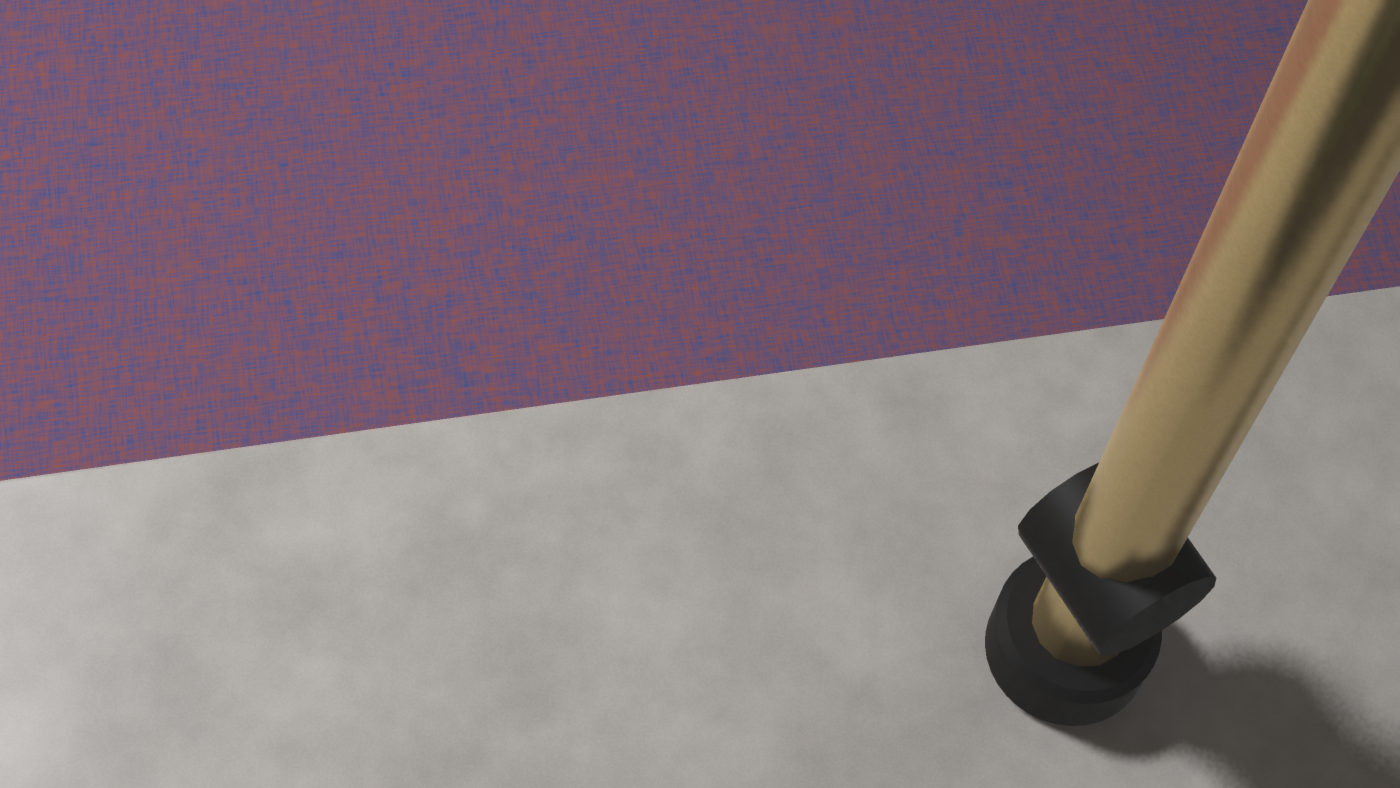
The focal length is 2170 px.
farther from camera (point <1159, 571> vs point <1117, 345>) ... point <1117, 345>
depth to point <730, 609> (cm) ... 91.8
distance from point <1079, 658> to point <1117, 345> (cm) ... 17.8
